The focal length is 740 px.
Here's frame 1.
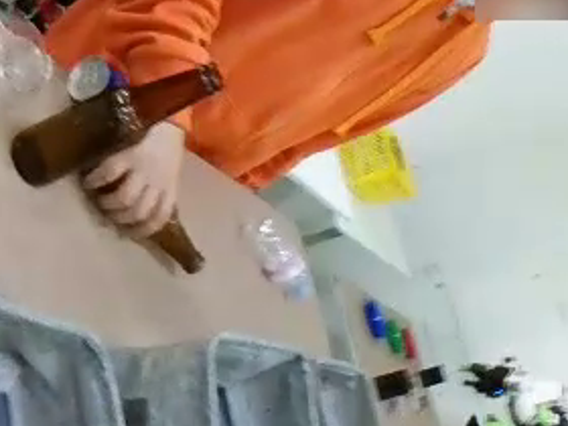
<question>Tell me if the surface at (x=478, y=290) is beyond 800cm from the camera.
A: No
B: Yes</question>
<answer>A</answer>
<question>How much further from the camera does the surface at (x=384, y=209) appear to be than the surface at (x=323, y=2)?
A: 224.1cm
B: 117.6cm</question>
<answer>A</answer>
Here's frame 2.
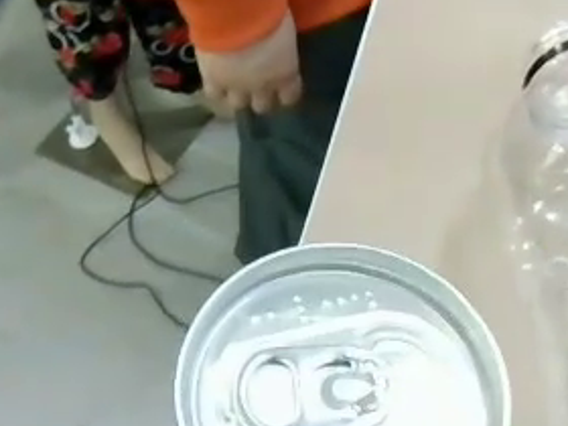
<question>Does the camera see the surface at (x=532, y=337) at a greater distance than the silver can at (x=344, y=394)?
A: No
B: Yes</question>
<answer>B</answer>
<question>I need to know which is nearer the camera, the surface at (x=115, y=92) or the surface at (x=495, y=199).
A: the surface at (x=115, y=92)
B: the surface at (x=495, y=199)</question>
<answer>B</answer>
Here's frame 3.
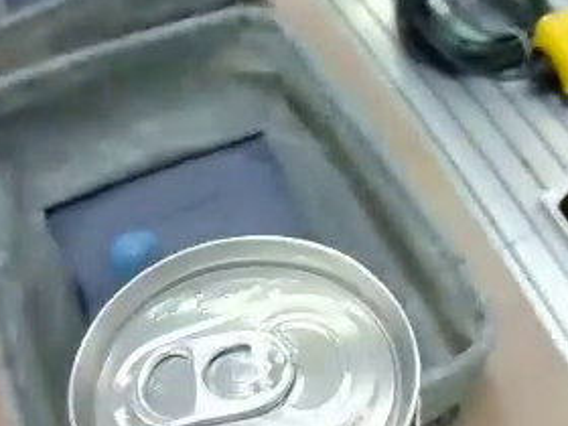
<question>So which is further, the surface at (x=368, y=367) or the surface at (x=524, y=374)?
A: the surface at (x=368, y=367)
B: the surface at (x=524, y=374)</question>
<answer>B</answer>
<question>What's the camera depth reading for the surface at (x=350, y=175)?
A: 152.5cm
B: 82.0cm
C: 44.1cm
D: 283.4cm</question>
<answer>C</answer>
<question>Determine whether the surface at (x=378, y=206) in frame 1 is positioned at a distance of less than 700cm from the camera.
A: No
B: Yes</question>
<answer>B</answer>
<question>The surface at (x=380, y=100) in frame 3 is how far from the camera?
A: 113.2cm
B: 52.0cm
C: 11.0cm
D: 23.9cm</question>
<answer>B</answer>
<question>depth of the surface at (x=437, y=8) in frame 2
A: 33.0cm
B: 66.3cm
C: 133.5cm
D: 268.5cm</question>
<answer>A</answer>
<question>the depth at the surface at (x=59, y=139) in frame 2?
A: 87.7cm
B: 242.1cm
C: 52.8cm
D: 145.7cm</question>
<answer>D</answer>
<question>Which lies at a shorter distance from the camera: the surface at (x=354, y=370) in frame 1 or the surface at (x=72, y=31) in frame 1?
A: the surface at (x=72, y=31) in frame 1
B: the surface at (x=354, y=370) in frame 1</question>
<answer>A</answer>
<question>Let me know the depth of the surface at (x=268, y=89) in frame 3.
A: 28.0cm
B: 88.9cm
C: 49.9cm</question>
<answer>C</answer>
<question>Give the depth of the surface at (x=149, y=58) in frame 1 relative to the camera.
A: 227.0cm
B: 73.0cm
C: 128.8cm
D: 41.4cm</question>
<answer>B</answer>
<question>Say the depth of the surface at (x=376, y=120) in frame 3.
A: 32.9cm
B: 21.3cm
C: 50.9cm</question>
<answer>C</answer>
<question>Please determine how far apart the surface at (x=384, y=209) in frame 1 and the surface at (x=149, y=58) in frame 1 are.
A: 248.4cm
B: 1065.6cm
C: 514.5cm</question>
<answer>A</answer>
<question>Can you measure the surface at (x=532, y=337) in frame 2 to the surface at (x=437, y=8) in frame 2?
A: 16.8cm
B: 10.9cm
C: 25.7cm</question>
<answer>A</answer>
